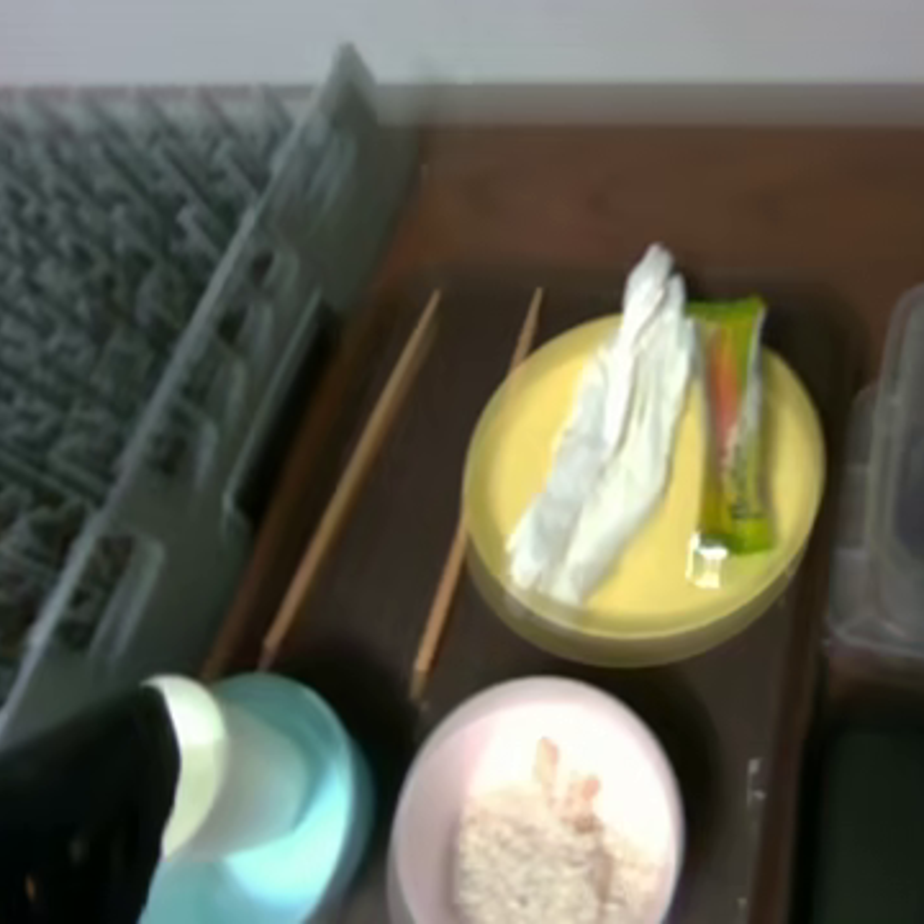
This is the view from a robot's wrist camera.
Which way the light blue bowl at (270, 884) moves to reach the round yellow plate at (653, 617), left or right in the image: right.
In image terms, the vertical direction the round yellow plate at (653, 617) must move to reach the light blue bowl at (270, 884) is down.
